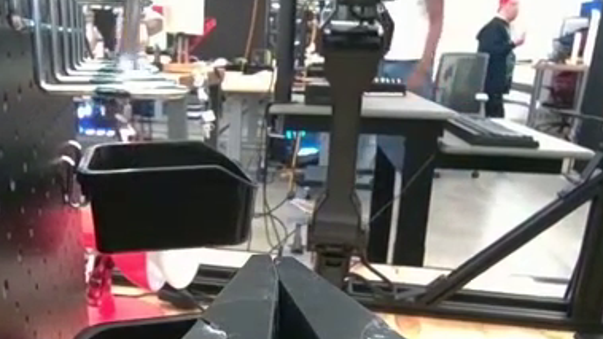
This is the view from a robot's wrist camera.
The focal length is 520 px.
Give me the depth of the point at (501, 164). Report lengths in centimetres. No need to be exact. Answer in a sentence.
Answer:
The distance from the camera to the point at (501, 164) is 143 centimetres.
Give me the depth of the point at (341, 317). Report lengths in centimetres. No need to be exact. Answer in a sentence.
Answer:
In this image, the depth of the point at (341, 317) is roughly 8 centimetres.
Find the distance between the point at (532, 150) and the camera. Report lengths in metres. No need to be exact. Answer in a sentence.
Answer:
In this image, the depth of the point at (532, 150) is roughly 1.41 metres.
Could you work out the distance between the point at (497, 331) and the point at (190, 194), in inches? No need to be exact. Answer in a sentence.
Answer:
The segment joining the point at (497, 331) and the point at (190, 194) has a length of 24 inches.
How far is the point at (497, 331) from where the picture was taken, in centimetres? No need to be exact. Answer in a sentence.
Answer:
The point at (497, 331) has a depth from the camera of 78 centimetres.
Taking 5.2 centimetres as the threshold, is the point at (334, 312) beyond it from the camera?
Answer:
yes
